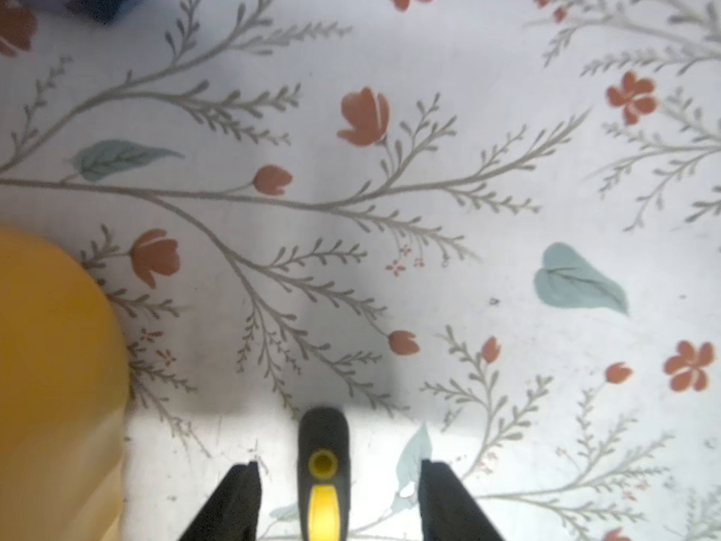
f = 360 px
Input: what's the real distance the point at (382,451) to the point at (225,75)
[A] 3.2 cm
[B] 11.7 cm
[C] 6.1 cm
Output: [B] 11.7 cm
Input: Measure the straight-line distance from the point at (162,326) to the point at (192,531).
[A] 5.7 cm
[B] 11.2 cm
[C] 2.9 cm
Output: [A] 5.7 cm
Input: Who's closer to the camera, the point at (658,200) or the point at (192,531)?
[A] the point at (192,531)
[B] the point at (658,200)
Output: [A] the point at (192,531)
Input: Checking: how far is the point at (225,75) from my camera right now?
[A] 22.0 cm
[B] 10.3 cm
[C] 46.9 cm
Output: [B] 10.3 cm
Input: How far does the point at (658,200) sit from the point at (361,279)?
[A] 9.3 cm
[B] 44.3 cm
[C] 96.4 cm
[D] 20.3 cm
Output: [A] 9.3 cm
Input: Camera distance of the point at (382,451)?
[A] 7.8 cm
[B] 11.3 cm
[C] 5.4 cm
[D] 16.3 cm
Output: [B] 11.3 cm
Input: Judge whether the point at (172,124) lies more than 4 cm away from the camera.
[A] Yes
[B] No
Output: [A] Yes
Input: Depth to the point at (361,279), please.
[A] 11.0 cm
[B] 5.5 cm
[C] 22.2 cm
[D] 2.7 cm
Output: [A] 11.0 cm
